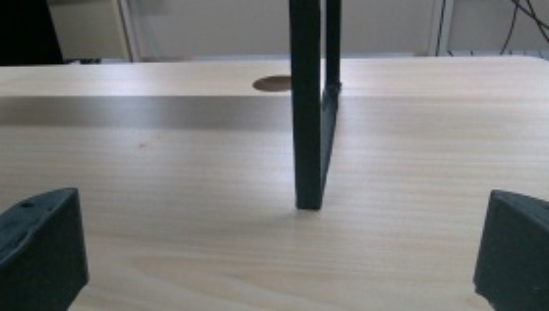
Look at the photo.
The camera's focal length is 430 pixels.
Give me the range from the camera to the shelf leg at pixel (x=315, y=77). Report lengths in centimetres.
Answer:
Approximately 25.3 cm
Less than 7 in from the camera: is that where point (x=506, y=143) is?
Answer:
Nope
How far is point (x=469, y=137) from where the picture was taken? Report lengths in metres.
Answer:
Approximately 0.382 m
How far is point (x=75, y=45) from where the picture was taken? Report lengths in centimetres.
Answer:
Approximately 180.0 cm
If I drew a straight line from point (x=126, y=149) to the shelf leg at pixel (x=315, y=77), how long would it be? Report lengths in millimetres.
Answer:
Approximately 226 mm
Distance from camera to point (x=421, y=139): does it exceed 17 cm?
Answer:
Yep
